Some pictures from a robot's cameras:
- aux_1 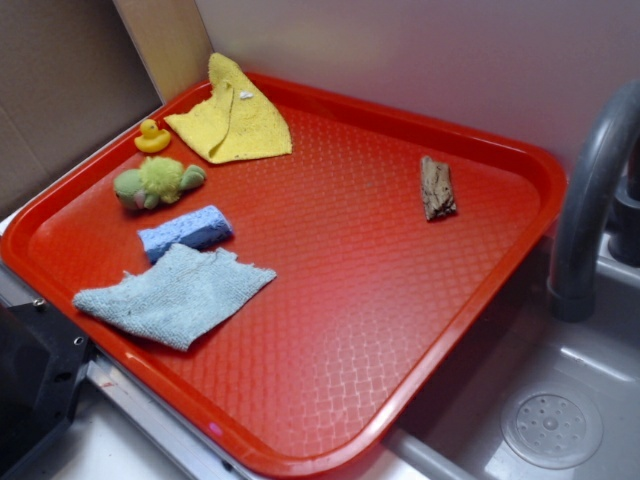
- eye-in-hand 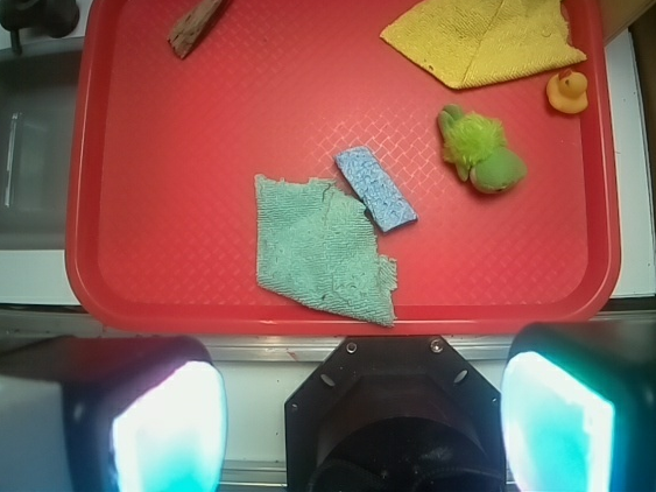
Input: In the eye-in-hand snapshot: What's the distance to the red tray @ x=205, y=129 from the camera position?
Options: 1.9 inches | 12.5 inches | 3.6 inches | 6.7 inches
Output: 12.5 inches
